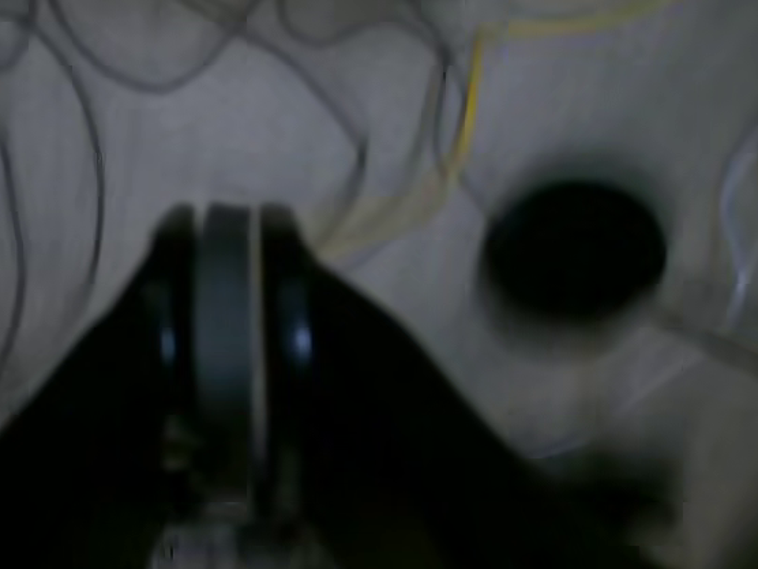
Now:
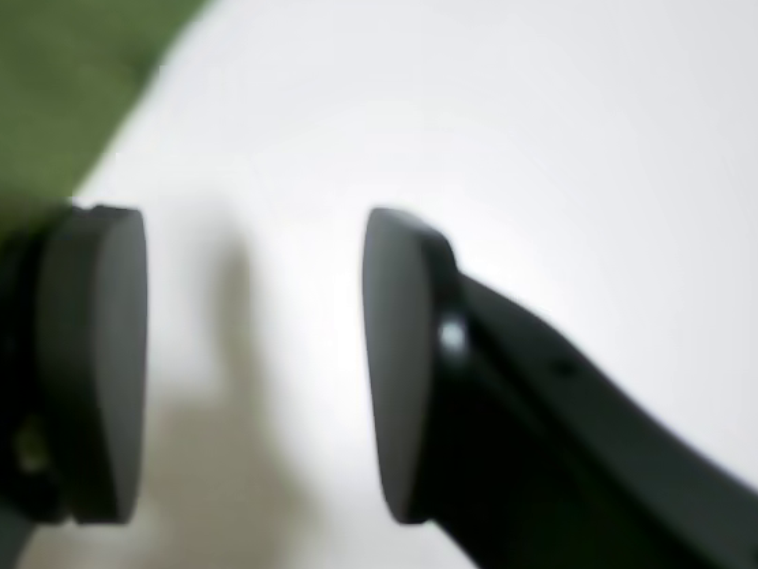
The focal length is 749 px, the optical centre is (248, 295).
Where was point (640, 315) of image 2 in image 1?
out of view
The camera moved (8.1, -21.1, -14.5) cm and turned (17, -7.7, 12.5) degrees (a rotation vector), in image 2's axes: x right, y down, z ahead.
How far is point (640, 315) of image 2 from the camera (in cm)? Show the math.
Same point in image 1: out of view, so can't triangulate
Depth by eye ≈ 21.4 cm
